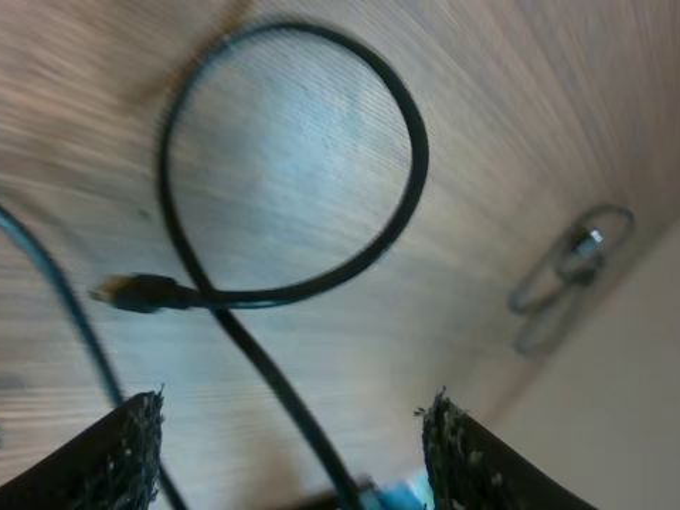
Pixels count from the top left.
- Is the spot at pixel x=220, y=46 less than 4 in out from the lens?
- No
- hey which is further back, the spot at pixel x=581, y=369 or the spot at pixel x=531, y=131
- The spot at pixel x=581, y=369
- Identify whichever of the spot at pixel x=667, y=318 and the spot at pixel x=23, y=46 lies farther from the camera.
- The spot at pixel x=667, y=318
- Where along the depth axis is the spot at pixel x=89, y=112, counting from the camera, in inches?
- 6.0 in
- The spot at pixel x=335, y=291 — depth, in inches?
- 12.3 in
